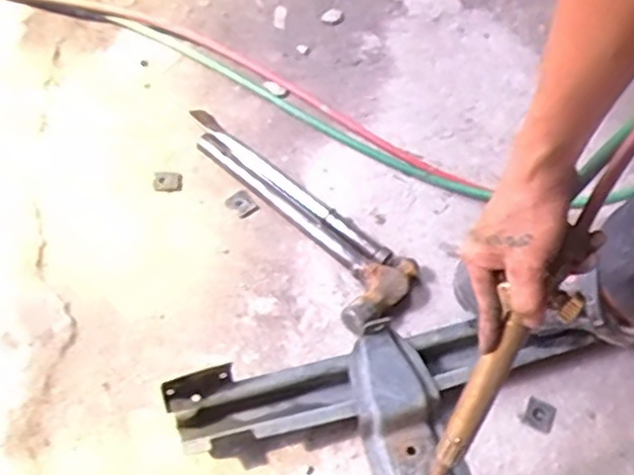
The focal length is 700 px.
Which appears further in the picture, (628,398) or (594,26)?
(628,398)

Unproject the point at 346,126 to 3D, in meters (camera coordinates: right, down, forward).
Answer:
(0.043, -0.160, 1.023)

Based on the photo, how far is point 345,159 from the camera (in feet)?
3.23

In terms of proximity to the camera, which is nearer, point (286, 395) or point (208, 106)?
point (286, 395)

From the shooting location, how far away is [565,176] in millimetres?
462

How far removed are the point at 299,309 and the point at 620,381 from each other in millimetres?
397

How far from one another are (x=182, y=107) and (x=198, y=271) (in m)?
0.27

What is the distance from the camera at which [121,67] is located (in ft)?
3.48

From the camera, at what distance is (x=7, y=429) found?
0.76 meters

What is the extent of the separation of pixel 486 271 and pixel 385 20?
2.396ft

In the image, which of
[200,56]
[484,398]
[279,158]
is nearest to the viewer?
[484,398]

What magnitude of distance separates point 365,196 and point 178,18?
427 mm

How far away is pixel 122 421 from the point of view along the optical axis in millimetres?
774

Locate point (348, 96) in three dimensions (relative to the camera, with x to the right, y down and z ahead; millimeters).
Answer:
(47, -209, 1057)

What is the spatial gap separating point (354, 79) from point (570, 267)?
634mm

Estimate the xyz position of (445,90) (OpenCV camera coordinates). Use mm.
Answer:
(198, -225, 1081)

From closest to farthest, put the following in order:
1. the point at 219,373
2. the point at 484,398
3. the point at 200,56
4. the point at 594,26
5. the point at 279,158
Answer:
1. the point at 594,26
2. the point at 484,398
3. the point at 219,373
4. the point at 279,158
5. the point at 200,56

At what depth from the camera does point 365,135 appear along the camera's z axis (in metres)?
1.01

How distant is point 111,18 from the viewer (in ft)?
3.67

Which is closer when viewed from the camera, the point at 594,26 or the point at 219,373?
the point at 594,26

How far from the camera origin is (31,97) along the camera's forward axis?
1.04 metres

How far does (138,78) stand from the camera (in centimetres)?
103.9

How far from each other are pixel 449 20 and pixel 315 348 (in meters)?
0.61
